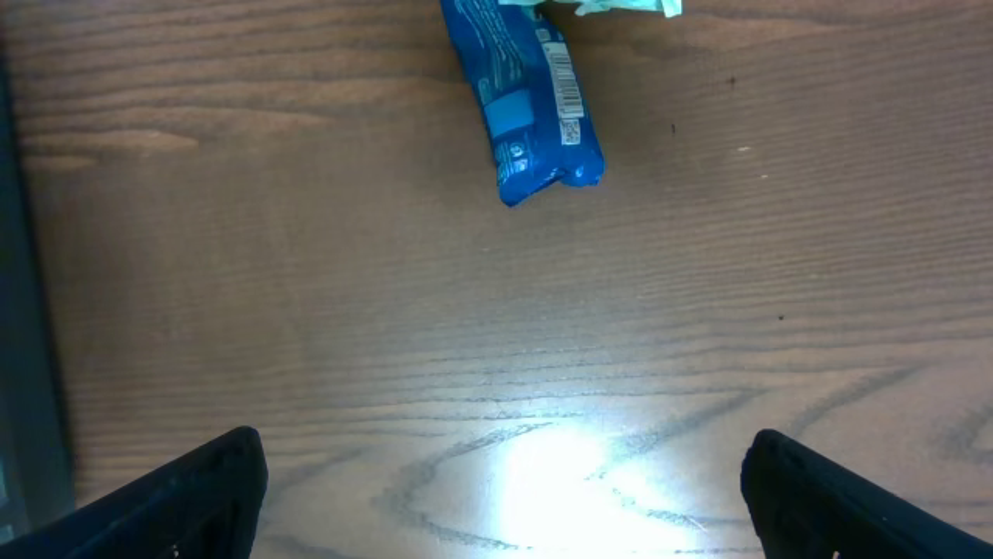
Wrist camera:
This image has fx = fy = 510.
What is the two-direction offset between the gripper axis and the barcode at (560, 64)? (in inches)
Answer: Right: 1.1 inches / up: 2.3 inches.
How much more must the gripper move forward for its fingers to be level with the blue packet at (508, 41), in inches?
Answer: 7.4 inches.
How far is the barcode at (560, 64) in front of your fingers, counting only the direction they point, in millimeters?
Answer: 182 millimeters.
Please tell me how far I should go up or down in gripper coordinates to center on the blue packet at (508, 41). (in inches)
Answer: Up: 2.7 inches.
